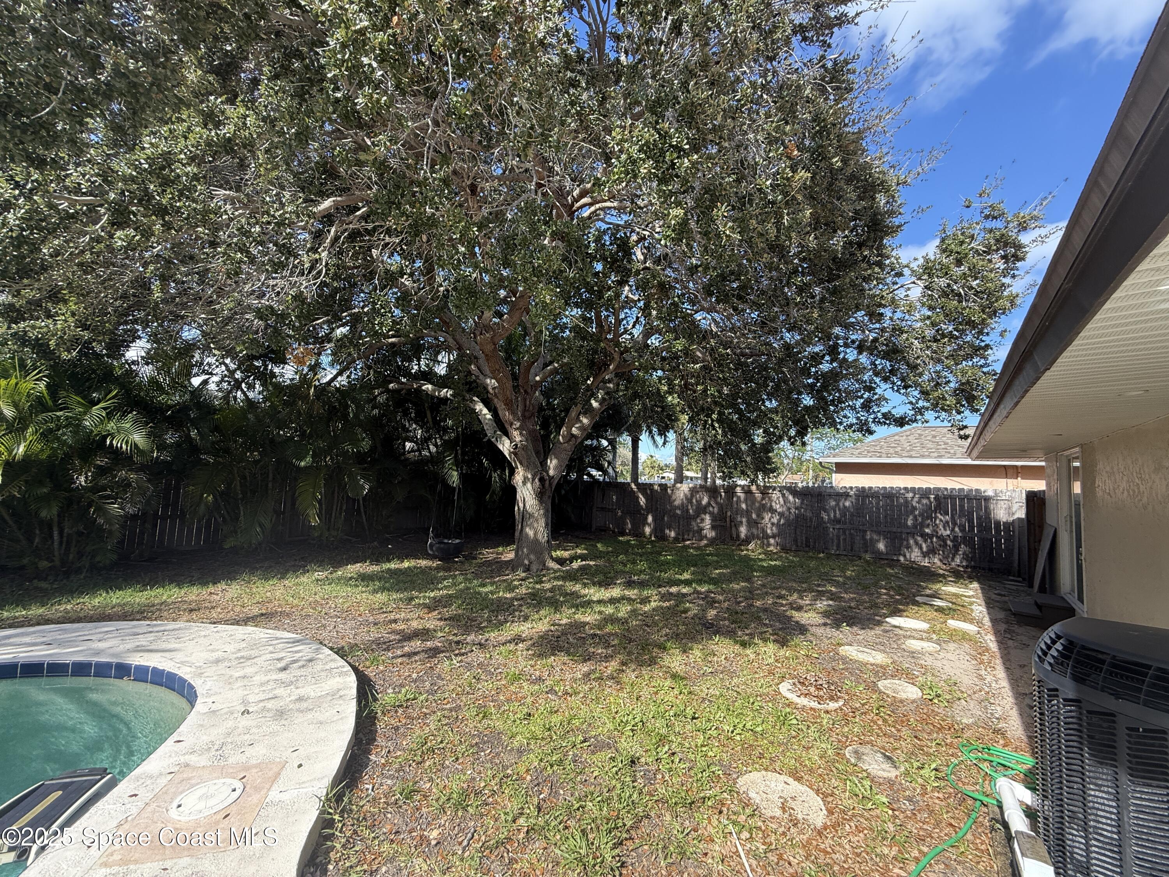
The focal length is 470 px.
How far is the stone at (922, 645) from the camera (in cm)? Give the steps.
Opposite edges: (905, 643), (940, 648)
Actual size ≈ 36.3 cm
Size in pixels = sqrt((940 - 905)^2 + (648 - 643)^2) = 35 px
Depth = focal length * actual size / size in pixels = 470 * 36.3 / 35 = 487.5 cm
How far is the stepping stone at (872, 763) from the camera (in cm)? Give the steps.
Opposite edges: (846, 747), (898, 774)
Actual size ≈ 34.1 cm
Size in pixels = sqrt((898 - 846)^2 + (774 - 747)^2) = 59 px
Depth = focal length * actual size / size in pixels = 470 * 34.1 / 59 = 271.6 cm
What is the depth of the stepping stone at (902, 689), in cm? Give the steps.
Opposite edges: (876, 683), (922, 694)
Actual size ≈ 37.8 cm
Size in pixels = sqrt((922 - 876)^2 + (694 - 683)^2) = 47 px
Depth = focal length * actual size / size in pixels = 470 * 37.8 / 47 = 378.0 cm
